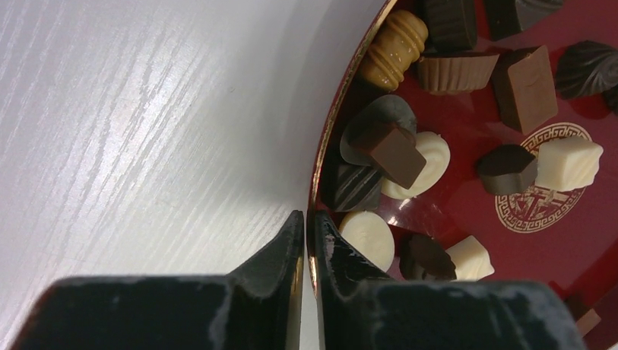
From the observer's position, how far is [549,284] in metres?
0.228

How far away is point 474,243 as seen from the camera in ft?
0.612

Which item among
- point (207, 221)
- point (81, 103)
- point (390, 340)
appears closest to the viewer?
point (390, 340)

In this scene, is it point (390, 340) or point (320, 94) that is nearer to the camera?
point (390, 340)

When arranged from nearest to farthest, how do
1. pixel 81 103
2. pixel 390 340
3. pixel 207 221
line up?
pixel 390 340 < pixel 81 103 < pixel 207 221

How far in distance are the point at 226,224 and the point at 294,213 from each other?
0.039m

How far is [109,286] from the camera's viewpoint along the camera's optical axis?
0.111 feet

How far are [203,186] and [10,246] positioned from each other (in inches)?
3.17

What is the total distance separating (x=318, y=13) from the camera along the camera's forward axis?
0.431ft

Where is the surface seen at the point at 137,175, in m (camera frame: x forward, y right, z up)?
(0.137, -0.072, 0.000)

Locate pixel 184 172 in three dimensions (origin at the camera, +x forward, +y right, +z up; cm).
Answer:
(14.1, -5.3, 0.1)

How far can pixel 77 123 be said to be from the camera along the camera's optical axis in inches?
4.91

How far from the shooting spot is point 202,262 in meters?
0.158

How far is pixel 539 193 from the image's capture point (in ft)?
0.632

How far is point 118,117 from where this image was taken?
12.8cm

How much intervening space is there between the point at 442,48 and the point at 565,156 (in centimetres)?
9.8

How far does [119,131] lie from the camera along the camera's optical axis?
12.9cm

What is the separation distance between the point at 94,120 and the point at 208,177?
0.048m

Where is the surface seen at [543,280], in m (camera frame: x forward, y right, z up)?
(0.225, 0.164, -0.074)

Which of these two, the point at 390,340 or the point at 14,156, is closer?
the point at 390,340

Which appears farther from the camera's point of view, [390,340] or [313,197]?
[313,197]

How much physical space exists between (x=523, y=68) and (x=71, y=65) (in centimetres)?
18.1

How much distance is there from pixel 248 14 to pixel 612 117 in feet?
0.681
